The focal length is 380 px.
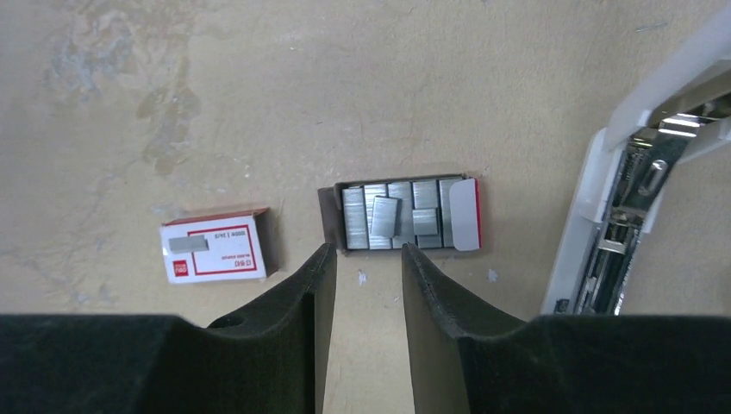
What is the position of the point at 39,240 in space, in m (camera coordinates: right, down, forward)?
(-0.247, 0.020, 0.274)

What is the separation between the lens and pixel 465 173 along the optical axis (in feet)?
0.59

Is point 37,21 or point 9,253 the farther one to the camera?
point 9,253

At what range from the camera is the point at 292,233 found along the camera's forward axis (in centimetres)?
22.1

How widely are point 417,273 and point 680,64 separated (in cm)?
9.9

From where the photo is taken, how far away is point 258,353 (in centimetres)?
4.7

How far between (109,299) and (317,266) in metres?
0.23

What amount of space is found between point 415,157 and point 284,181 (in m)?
0.08

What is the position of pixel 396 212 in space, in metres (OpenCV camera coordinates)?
(0.013, 0.000, 0.195)

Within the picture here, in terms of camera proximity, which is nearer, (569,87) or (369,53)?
(569,87)

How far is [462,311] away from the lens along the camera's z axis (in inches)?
3.16

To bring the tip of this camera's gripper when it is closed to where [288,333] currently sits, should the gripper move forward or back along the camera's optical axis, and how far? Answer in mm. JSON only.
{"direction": "back", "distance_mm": 84}

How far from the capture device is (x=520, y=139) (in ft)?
0.60

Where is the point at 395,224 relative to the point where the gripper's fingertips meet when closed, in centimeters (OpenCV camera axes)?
(1.3, -0.9, 4.5)

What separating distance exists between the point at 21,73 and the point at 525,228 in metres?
0.34

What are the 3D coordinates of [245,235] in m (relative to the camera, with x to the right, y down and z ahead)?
(-0.072, 0.013, 0.211)

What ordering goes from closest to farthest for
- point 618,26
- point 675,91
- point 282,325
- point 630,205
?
point 282,325 → point 675,91 → point 630,205 → point 618,26

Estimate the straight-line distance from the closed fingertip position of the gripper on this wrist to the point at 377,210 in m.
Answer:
0.05

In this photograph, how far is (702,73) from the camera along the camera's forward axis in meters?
0.10

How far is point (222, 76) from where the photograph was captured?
21.8 cm

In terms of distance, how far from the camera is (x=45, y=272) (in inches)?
10.92

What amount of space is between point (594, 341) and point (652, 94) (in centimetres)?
12.3

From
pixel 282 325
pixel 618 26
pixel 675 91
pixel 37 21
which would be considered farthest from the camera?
pixel 37 21

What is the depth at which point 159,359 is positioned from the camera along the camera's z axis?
0.105 ft

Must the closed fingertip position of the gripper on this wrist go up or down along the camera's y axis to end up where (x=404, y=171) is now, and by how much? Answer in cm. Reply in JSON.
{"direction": "up", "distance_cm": 3.8}

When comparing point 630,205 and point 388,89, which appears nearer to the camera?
point 630,205

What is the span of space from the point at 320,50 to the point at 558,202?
0.15 metres
